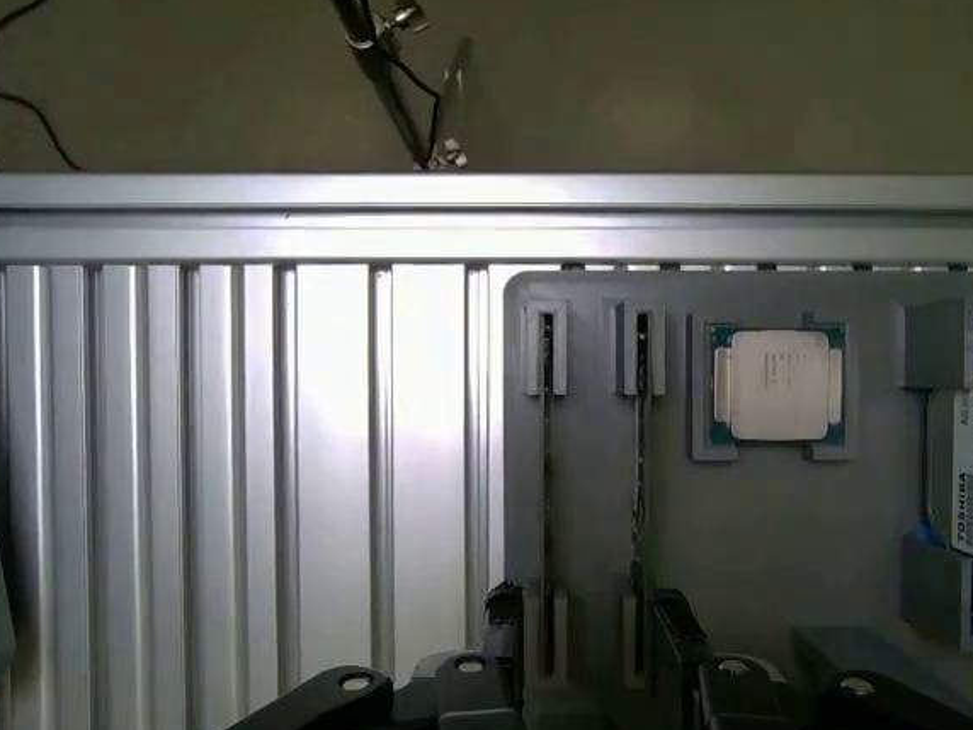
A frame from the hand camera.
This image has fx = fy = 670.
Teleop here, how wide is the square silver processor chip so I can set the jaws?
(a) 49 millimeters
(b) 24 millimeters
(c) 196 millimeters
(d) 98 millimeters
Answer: a
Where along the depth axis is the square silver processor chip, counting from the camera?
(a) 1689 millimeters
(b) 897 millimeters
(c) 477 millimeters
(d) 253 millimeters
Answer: d
